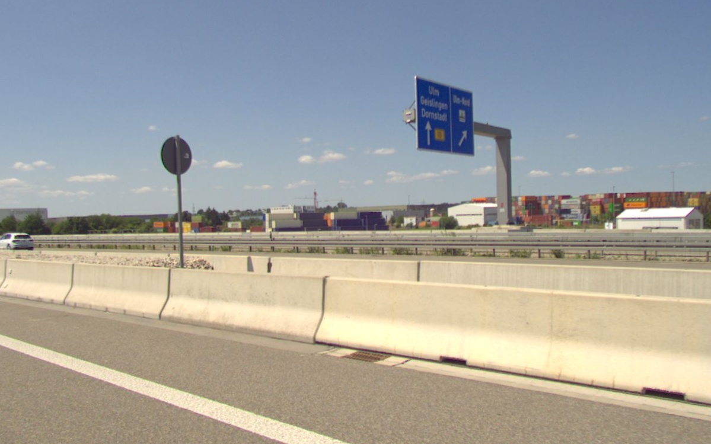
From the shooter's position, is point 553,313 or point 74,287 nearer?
point 553,313

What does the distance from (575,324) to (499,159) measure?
120 feet

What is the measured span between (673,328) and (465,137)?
32104mm

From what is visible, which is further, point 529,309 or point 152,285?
point 152,285

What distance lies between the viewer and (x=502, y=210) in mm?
41220

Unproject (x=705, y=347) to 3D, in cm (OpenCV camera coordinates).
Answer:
(288, 100, 504)

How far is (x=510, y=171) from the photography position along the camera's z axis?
41320 mm

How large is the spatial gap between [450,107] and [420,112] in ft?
11.1

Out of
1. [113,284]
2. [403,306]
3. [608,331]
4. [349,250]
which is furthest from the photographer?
[349,250]

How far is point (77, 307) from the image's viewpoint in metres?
11.4

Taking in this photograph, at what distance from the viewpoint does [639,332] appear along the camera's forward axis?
213 inches

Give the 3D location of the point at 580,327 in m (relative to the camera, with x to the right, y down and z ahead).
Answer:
(2.11, 0.97, 5.70)

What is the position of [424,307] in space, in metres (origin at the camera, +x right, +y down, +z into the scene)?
(0.78, 0.93, 6.75)

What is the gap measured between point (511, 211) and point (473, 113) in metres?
7.93

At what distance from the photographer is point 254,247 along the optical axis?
1399 inches

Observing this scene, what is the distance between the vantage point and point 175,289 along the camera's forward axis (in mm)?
9711

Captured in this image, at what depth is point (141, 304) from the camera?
33.3ft

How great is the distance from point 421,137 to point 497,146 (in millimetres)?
10373

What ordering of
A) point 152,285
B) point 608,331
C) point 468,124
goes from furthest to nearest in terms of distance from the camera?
1. point 468,124
2. point 152,285
3. point 608,331

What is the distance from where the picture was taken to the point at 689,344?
5144 millimetres

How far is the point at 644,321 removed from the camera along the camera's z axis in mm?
5382

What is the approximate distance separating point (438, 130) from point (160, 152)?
80.3 ft
